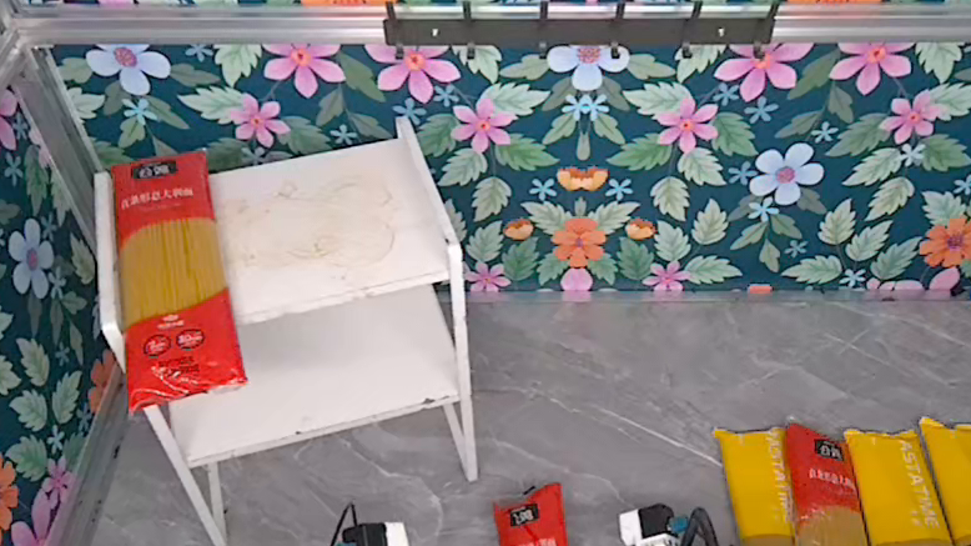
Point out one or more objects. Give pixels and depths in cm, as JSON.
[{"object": "red spaghetti bag right of pair", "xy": [179, 322], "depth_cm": 72.1}]
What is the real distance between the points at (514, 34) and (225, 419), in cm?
48.9
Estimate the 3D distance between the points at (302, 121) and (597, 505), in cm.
56.0
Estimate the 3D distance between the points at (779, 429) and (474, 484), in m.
0.357
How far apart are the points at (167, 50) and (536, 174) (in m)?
0.435
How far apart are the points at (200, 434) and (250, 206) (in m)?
0.232
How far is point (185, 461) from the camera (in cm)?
87.7
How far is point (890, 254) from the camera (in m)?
1.224
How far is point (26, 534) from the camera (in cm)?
103.1
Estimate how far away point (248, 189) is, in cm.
86.7
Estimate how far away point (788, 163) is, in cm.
110.9
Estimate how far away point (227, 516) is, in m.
1.031
